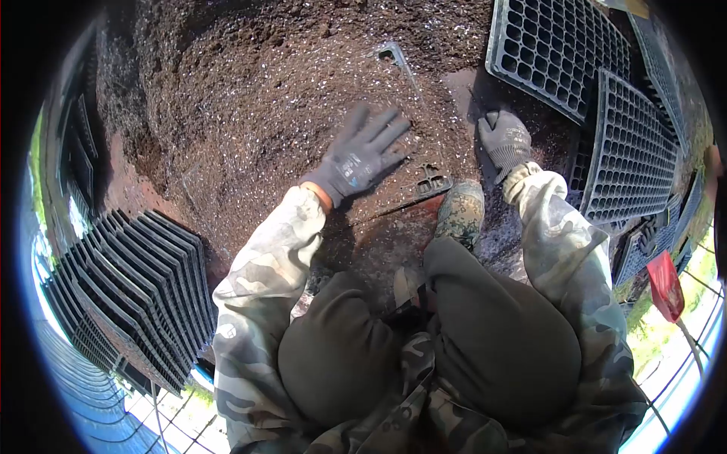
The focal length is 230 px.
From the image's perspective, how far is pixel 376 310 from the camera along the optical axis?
0.627 meters

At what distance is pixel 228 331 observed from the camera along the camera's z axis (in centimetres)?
19.9

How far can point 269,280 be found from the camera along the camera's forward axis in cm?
25.9

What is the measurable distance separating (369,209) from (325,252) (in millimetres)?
174

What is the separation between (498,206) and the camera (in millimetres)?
456

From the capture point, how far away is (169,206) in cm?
47.8

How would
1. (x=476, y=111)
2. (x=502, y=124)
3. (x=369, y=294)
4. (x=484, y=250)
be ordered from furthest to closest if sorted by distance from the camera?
(x=369, y=294) → (x=484, y=250) → (x=476, y=111) → (x=502, y=124)

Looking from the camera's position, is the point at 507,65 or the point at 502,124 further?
the point at 502,124

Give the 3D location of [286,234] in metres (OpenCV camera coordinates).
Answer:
(-0.118, 0.007, 0.287)

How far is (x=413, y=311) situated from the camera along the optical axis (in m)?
0.402

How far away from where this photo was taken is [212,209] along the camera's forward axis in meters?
0.428

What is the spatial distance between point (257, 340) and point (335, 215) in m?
0.275

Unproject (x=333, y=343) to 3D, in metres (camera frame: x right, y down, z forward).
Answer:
(-0.040, 0.105, 0.190)

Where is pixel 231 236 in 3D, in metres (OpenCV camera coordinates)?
(-0.337, 0.018, 0.464)

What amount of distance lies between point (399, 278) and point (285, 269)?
0.918 ft

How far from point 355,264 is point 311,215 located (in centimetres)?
26.3

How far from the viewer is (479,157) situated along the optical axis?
40.4cm

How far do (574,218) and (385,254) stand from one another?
0.395 meters

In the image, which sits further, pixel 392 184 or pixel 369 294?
pixel 369 294

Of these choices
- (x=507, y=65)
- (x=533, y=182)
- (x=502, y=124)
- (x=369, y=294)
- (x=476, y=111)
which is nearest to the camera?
(x=507, y=65)

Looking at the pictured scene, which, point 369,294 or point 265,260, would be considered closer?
point 265,260

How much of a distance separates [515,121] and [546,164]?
189 mm

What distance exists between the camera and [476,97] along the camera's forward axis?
1.124ft
